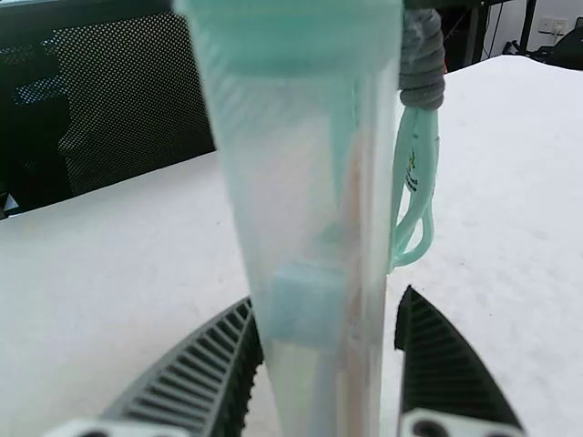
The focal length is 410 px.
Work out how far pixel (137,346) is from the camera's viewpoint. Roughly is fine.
approximately 0.27 m

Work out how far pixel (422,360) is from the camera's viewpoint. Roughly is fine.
approximately 0.09 m

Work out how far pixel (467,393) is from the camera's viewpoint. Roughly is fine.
approximately 0.08 m

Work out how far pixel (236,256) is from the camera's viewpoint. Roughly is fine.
approximately 0.33 m

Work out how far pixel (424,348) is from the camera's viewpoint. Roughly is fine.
approximately 0.10 m

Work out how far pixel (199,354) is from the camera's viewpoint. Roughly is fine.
approximately 0.10 m

